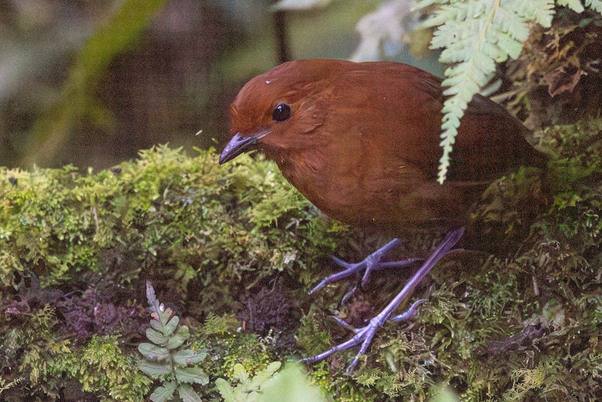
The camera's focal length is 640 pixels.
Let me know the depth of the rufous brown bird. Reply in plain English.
Maybe 22.4 cm.
